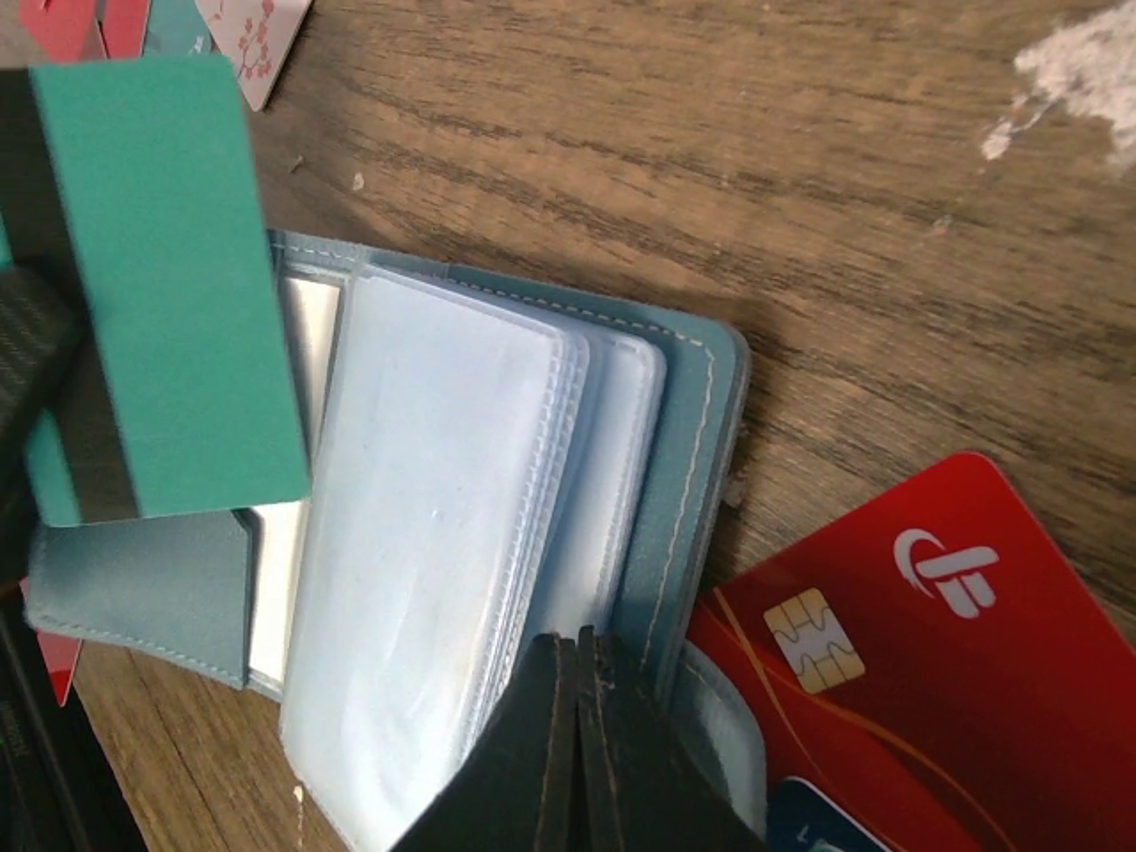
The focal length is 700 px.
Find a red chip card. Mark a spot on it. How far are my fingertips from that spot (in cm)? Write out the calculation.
Where the fingertips would meet: pixel (576, 676), depth ≈ 9.5 cm
Red chip card: pixel (925, 661), depth ≈ 7.5 cm
Ahead = object depth - fingertip depth = 7.5 - 9.5 = -2.0 cm
Right of the fingertips ≈ 3.8 cm
Down from the fingertips ≈ -0.9 cm
Straight-line distance = √(ahead² + right² + down²) = √((-2.0)² + 3.8² + (-0.9)²) = 4.4 cm
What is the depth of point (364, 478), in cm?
11.4
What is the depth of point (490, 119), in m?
0.117
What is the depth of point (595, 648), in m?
0.085
